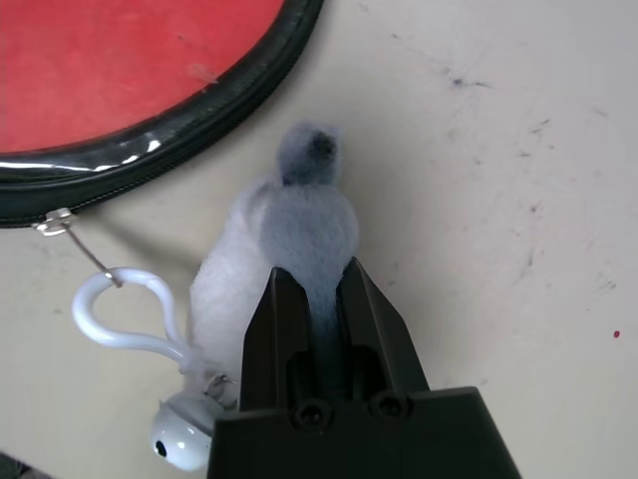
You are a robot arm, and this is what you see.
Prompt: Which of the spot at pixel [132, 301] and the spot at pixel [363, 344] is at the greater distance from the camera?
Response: the spot at pixel [132, 301]

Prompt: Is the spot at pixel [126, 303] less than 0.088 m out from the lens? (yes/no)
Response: no

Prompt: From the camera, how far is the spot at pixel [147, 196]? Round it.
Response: 0.16 m

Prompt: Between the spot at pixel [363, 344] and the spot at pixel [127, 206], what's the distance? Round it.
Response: 0.12 m

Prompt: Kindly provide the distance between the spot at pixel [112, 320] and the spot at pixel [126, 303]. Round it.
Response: 0.01 m

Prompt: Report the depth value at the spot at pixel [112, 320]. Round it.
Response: 0.17 m

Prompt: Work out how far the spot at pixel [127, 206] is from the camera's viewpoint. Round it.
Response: 0.16 m

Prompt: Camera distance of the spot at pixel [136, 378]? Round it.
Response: 0.17 m

